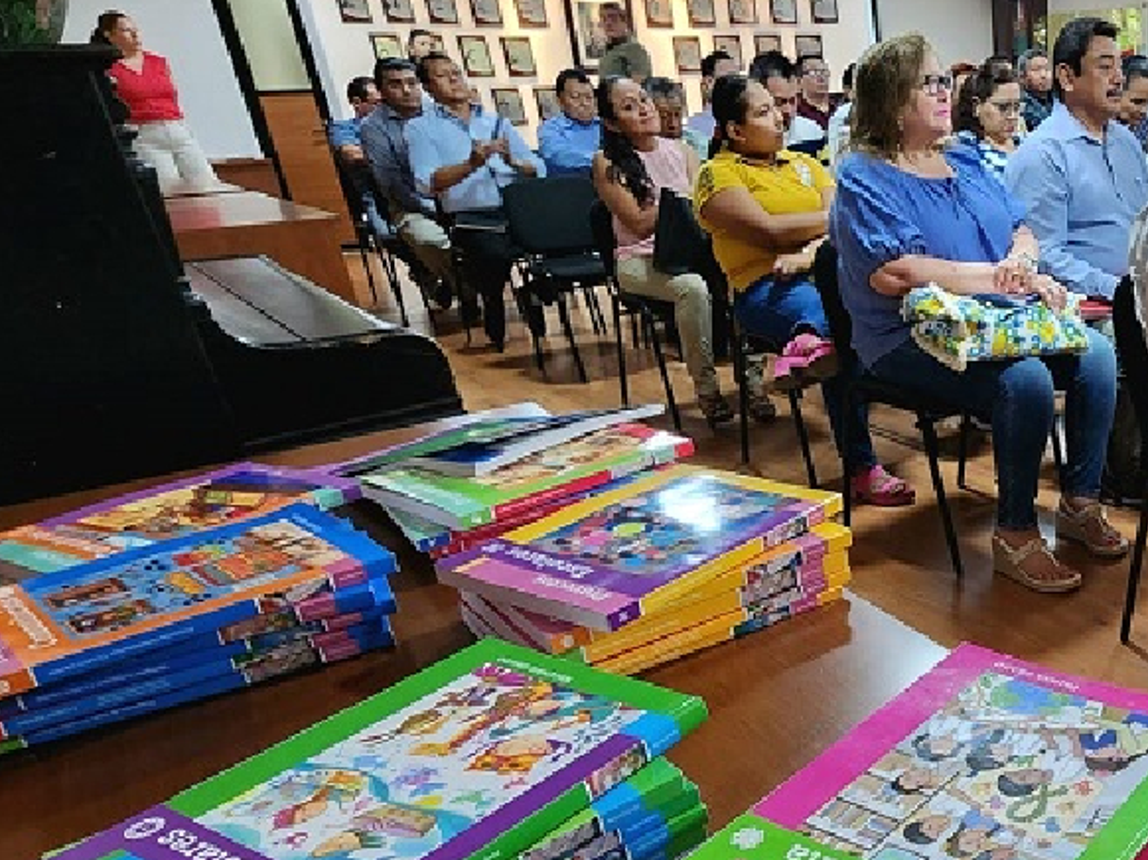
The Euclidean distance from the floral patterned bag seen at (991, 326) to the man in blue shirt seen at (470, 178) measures 3.15m.
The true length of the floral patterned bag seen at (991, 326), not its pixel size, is 0.33m.
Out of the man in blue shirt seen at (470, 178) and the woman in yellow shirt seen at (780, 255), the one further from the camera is the man in blue shirt.
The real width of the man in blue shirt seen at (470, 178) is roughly 0.50m.
